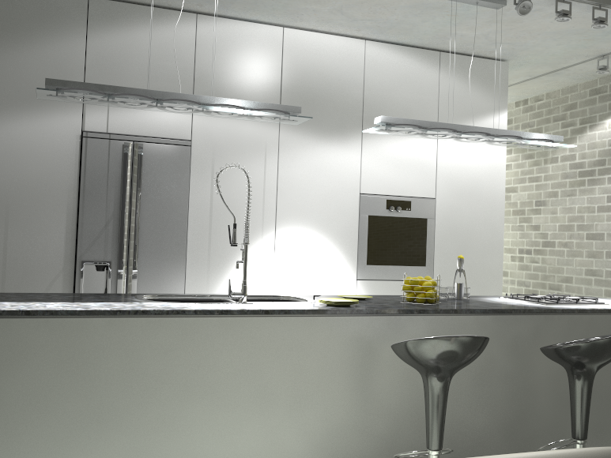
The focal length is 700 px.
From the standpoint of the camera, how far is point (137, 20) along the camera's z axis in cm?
510

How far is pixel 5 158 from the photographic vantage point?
190 inches

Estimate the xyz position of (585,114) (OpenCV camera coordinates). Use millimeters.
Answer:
(2755, -1125, 6753)

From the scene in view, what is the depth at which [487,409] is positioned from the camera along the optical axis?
3845mm

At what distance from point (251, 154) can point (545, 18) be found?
2390mm

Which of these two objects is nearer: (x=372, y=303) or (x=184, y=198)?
(x=372, y=303)

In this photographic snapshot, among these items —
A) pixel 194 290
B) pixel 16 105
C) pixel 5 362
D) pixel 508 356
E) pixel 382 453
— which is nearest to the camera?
pixel 5 362

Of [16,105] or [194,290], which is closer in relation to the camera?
[16,105]

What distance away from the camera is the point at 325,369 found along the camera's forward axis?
3.53m

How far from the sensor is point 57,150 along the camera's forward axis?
492 centimetres

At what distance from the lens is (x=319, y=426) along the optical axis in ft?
11.6

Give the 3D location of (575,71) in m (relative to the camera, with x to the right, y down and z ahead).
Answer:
(2.53, -1.48, 6.42)

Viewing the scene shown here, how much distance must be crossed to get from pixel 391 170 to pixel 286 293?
134cm

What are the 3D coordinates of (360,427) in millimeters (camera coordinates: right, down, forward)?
(280, 1016, 3593)

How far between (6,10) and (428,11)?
9.53 ft

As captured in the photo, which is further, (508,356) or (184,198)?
(184,198)

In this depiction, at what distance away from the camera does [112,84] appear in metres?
5.04

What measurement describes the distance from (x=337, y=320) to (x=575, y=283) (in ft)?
13.4

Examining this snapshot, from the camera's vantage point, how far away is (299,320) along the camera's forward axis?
3491 millimetres

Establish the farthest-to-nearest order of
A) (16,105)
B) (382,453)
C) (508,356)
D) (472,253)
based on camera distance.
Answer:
(472,253) → (16,105) → (508,356) → (382,453)

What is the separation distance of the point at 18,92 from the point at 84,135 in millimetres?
506

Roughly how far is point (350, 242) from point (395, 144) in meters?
0.91

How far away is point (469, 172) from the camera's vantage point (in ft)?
19.7
